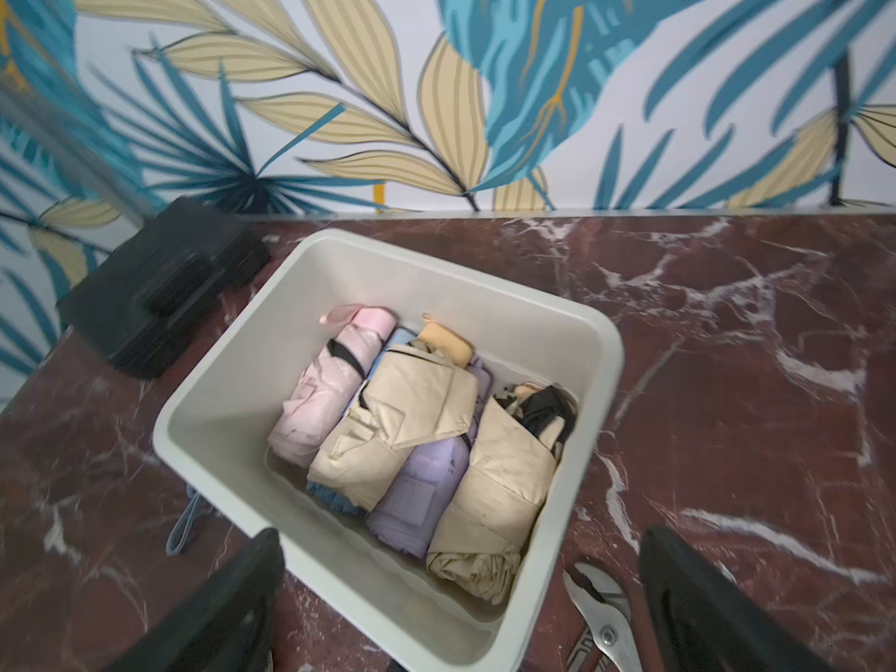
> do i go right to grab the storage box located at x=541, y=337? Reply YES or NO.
YES
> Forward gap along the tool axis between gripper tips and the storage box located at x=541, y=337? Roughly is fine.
approx. 20 cm
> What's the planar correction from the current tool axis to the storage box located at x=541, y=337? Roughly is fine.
right by 6 cm, then down by 5 cm
